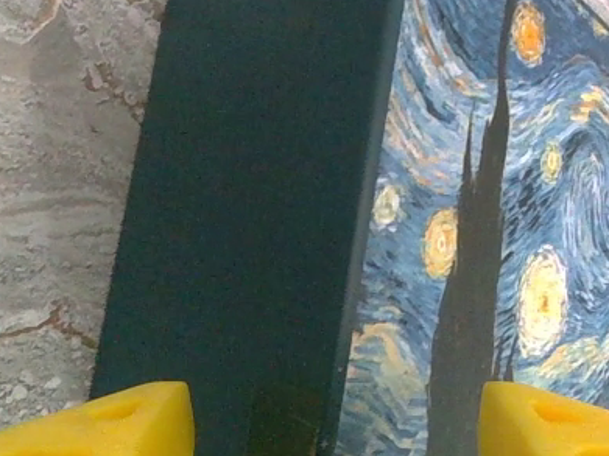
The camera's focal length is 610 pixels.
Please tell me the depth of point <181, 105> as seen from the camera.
130 millimetres

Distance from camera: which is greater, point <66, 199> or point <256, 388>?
point <66, 199>

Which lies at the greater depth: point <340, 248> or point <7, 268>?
point <7, 268>

